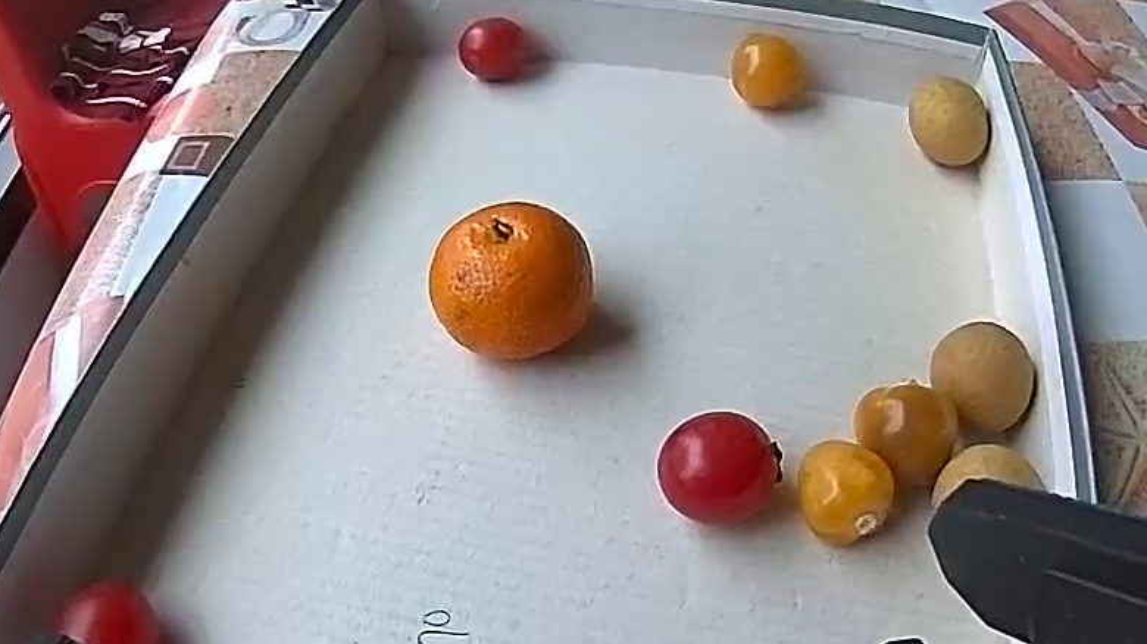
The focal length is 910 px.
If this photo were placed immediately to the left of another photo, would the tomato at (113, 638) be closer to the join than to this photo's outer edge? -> No
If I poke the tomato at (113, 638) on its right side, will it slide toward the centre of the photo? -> No
